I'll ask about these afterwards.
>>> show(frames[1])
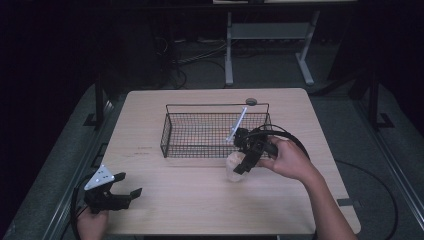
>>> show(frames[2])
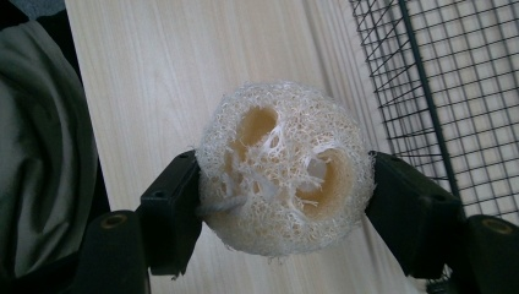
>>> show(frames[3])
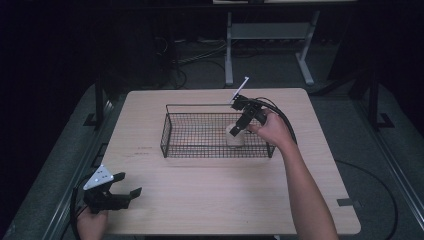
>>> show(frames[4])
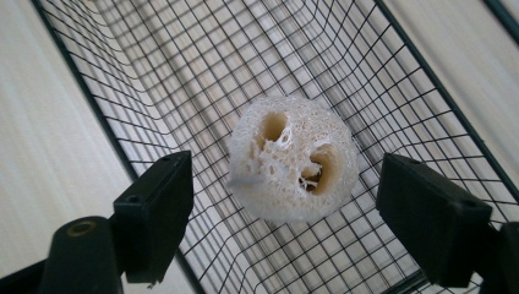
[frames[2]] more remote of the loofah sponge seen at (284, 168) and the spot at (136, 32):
spot at (136, 32)
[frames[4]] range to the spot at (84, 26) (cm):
21.6
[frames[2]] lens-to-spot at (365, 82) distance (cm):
21.7
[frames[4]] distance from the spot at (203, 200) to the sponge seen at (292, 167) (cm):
10.7
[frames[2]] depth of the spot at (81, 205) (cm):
31.4
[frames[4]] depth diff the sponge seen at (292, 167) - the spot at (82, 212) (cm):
-8.8
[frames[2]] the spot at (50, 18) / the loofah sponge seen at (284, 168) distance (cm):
44.3
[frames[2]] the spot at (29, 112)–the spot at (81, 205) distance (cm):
12.0
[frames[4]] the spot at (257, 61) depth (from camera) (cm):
20.8
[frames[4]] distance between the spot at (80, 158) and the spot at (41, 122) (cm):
4.6
